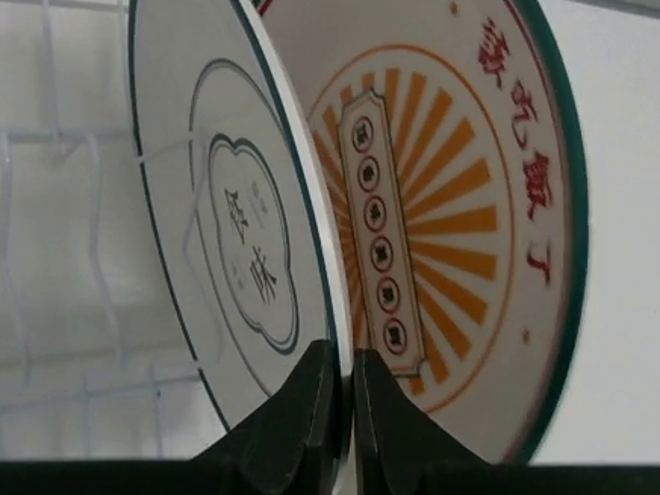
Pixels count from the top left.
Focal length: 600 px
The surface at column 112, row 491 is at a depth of 32 mm.
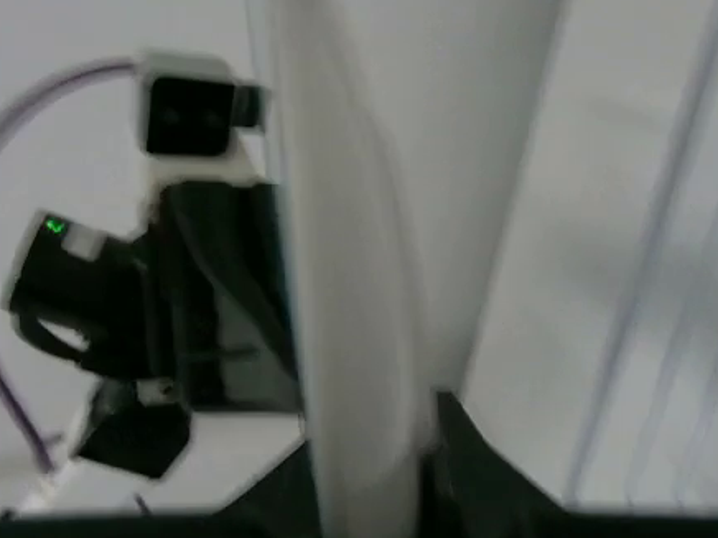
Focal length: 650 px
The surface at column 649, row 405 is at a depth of 443 mm.
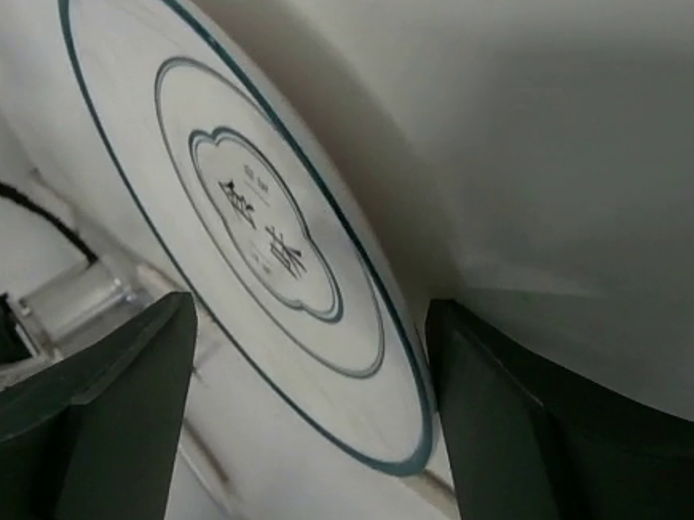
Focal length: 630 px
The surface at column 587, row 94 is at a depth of 82 mm.
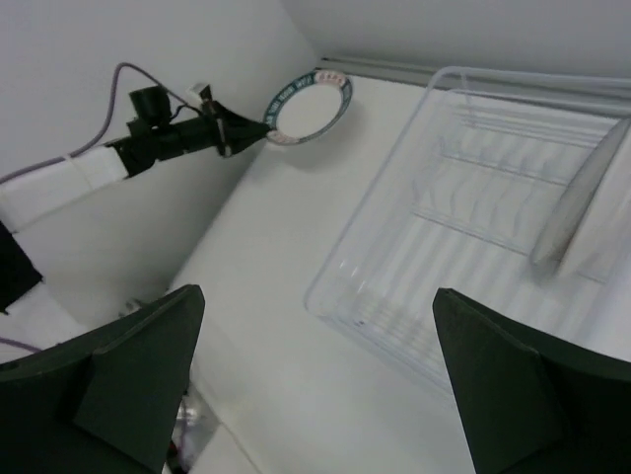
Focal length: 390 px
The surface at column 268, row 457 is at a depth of 581 mm.
